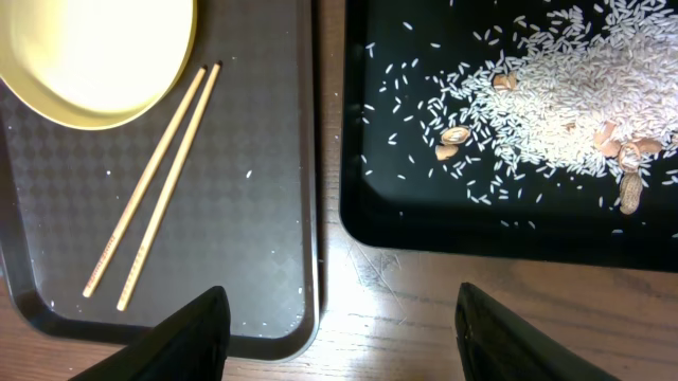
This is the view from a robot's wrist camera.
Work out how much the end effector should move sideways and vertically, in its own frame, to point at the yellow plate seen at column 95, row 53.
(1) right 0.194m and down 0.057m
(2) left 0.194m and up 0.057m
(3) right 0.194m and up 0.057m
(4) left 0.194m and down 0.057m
2
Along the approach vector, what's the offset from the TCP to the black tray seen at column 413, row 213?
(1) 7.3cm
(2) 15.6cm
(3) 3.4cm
2
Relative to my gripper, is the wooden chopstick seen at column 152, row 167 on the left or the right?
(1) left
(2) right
1
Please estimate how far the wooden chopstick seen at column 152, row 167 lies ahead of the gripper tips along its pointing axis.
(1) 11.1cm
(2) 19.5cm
2
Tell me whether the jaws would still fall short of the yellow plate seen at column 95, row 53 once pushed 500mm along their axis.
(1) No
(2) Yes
1
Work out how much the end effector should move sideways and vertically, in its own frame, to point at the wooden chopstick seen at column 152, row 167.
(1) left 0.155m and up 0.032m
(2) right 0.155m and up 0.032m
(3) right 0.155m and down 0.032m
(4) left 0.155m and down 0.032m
4
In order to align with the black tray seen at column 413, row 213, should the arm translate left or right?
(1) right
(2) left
1
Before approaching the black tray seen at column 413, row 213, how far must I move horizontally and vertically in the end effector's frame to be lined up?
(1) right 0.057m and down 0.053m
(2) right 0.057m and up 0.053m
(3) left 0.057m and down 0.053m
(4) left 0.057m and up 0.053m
1
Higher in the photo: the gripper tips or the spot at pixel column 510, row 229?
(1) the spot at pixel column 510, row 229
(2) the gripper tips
1
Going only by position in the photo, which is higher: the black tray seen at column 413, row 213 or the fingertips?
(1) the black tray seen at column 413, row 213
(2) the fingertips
1
